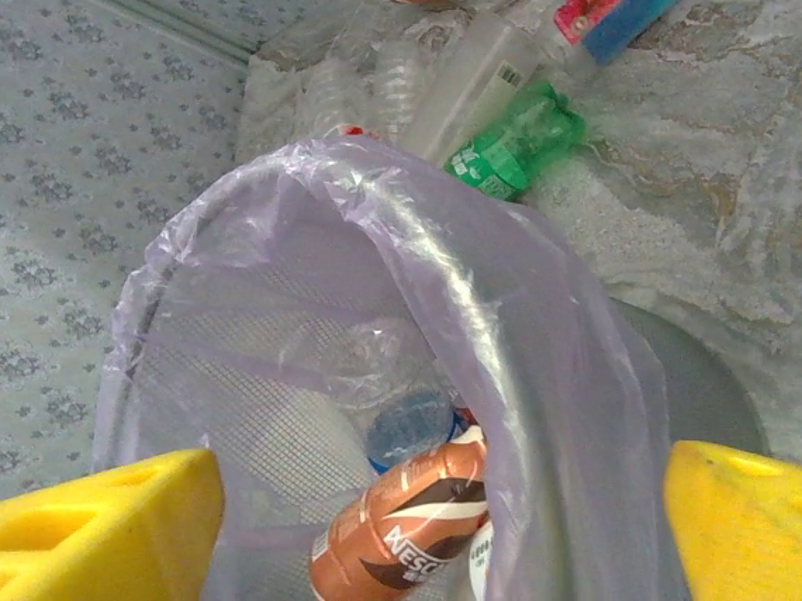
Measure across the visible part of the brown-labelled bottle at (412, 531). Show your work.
Physical size ≈ 5.4 cm
Edges: (374, 484), (441, 567)
Size in pixels = sqrt((441 - 374)^2 + (567 - 484)^2) = 107 px
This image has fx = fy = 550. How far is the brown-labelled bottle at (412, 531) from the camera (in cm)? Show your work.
Depth = focal length * physical size / size in pixels = 550 * 5.4 / 107 = 27.8 cm
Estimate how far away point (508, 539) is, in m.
0.109
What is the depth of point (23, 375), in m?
0.690
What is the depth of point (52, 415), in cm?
71.1
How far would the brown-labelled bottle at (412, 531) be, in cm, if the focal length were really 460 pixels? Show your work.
Depth = focal length * physical size / size in pixels = 460 * 5.4 / 107 = 23.2 cm
